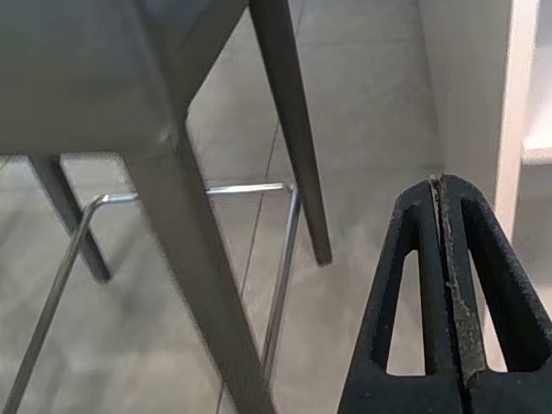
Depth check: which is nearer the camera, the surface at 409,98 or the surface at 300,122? The surface at 300,122
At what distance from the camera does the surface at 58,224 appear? About 122.9 cm
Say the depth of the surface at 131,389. About 89.8 cm
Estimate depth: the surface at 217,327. About 50.0 cm
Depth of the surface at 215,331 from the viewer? About 50.4 cm
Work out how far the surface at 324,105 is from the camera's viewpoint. About 139.4 cm
